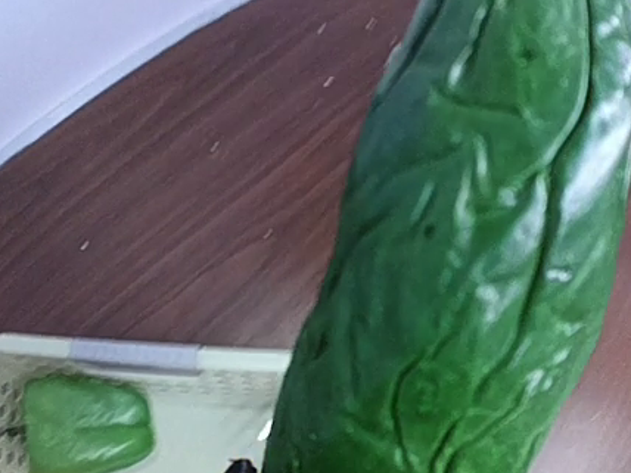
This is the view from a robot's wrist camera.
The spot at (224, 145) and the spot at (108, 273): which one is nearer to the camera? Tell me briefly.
the spot at (108, 273)
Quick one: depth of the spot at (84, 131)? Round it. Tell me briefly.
Close to 43 cm.
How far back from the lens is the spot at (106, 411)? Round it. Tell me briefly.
About 27 cm.
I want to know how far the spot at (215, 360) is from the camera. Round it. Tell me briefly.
27 cm from the camera.
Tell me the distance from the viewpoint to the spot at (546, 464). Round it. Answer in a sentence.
I'd estimate 33 cm.
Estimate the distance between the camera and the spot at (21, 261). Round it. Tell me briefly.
Close to 37 cm.
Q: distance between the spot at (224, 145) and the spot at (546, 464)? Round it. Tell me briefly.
About 38 cm.
